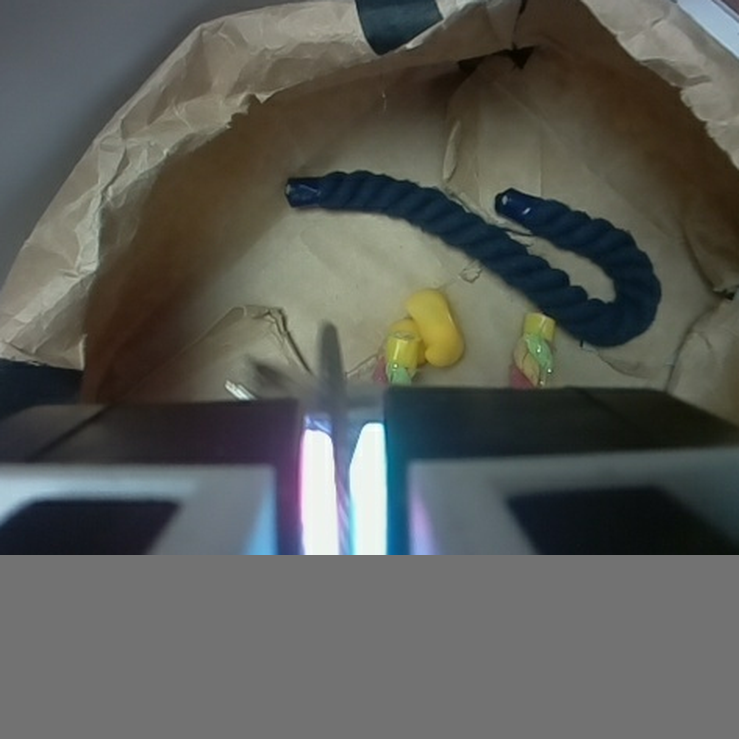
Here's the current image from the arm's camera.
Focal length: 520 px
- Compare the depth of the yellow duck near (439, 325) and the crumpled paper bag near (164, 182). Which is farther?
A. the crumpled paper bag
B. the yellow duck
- B. the yellow duck
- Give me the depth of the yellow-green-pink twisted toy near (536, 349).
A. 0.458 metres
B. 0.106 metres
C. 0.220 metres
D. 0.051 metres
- C. 0.220 metres
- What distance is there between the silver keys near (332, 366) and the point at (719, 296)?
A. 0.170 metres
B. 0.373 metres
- A. 0.170 metres
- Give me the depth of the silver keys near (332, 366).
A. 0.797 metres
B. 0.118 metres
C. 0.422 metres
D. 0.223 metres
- D. 0.223 metres
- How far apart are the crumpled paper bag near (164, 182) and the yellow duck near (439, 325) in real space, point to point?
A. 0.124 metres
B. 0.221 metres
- A. 0.124 metres
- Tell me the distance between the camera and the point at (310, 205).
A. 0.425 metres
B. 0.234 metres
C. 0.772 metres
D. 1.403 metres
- B. 0.234 metres
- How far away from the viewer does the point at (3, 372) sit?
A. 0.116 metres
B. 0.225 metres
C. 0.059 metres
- A. 0.116 metres
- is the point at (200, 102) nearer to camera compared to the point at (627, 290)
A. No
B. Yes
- B. Yes
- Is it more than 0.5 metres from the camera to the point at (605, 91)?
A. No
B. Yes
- A. No
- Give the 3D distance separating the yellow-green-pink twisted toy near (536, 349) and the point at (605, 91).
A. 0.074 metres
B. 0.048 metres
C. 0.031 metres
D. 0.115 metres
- D. 0.115 metres
